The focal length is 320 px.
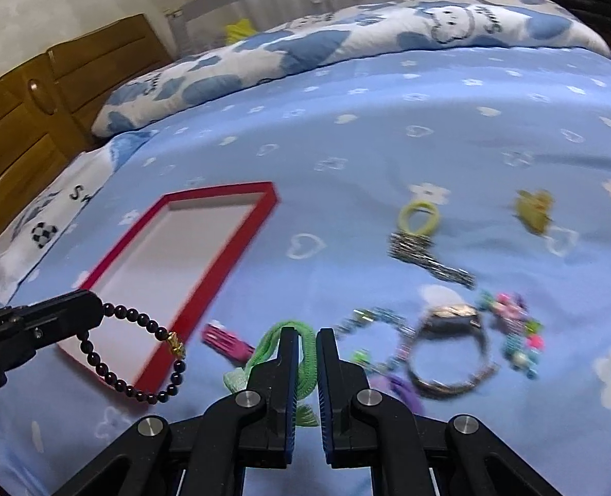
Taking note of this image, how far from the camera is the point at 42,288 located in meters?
0.441

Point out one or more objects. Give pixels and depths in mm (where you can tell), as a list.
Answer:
- watch [448,350]: 190 mm
- green hair tie [267,350]

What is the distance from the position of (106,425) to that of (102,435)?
0.036 feet

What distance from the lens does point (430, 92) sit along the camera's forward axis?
0.517m

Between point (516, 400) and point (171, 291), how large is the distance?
328 millimetres

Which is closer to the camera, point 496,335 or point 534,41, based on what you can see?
point 496,335

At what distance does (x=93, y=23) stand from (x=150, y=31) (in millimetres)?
364

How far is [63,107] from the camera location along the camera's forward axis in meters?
0.903

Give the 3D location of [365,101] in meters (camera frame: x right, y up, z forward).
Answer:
(0.115, 0.281, 0.556)

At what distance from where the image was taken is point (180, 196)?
45.7cm

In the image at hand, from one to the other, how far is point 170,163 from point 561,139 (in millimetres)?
724

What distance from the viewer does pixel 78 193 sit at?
0.676 meters

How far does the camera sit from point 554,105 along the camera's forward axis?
1.263ft

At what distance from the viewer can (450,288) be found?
226 mm

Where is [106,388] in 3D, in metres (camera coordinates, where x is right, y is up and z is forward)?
(-0.189, -0.133, 0.236)

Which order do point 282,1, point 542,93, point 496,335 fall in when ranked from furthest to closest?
point 282,1 > point 542,93 > point 496,335

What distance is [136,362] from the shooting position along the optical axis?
255 millimetres
